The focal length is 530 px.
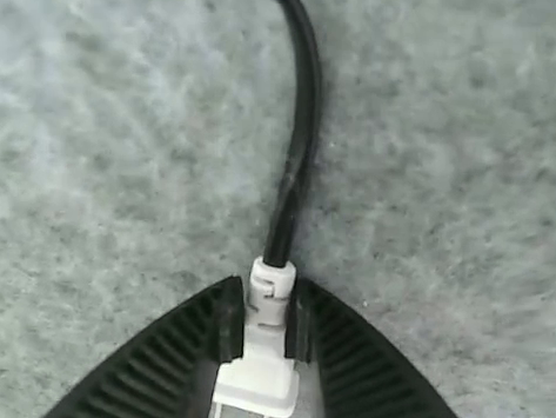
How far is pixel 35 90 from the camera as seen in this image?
0.106 m

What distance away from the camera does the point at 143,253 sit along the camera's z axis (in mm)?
124

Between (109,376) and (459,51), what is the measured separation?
0.269ft

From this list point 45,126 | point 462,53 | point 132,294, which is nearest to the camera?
point 462,53

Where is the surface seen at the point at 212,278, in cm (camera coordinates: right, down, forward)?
(-1.5, 1.6, 12.5)

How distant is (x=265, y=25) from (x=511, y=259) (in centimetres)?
6.8

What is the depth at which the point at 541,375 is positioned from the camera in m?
0.125

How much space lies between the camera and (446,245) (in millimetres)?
110

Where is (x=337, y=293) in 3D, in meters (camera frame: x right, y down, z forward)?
(0.014, 0.019, 0.121)

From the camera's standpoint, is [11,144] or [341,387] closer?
[341,387]

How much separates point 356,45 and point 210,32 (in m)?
0.026

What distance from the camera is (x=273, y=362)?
0.124 m

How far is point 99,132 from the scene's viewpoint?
10.8 centimetres

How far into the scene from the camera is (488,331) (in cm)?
12.1

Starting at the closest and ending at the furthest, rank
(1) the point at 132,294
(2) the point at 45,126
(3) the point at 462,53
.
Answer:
(3) the point at 462,53, (2) the point at 45,126, (1) the point at 132,294

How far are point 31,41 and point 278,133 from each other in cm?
4.9

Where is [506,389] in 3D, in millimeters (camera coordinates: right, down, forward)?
(56, 44, 130)

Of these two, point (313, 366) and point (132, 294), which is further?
point (132, 294)

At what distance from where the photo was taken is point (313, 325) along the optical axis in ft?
0.354

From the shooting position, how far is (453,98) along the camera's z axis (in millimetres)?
94
